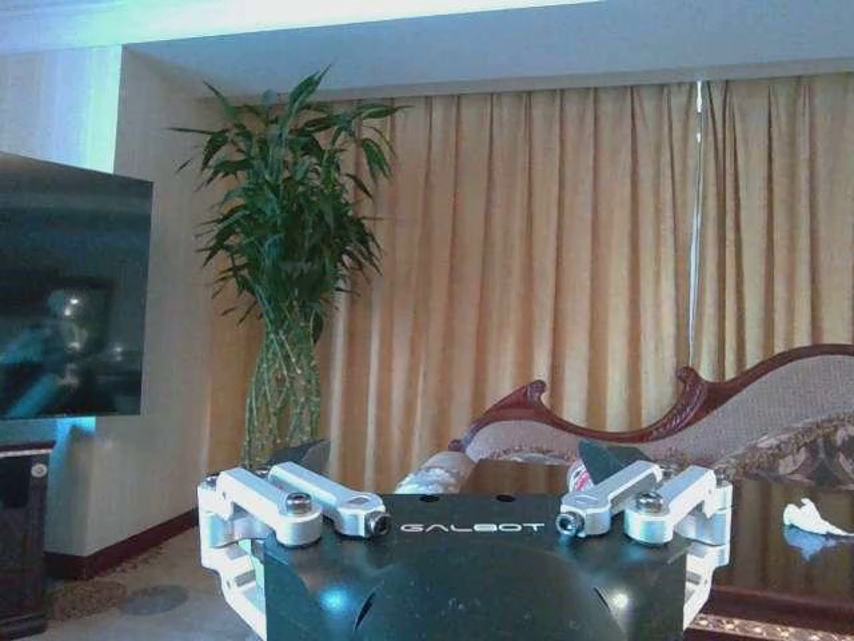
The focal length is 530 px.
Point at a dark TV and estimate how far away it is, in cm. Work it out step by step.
Pixel: (75, 226)
Edges: (76, 168), (76, 414)
Span in the image = 414 − 168 = 246 px
Real span ≈ 92.3 cm
Distance from the camera = focal length × real span ÷ span in the image = 530 × 92.3 ÷ 246 = 198.9 cm
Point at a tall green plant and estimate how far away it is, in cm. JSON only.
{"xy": [286, 227], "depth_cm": 203.3}
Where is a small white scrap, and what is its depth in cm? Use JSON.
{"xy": [805, 517], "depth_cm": 62.2}
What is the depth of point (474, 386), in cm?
265.4
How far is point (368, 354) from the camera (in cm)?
276.3
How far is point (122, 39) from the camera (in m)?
2.240
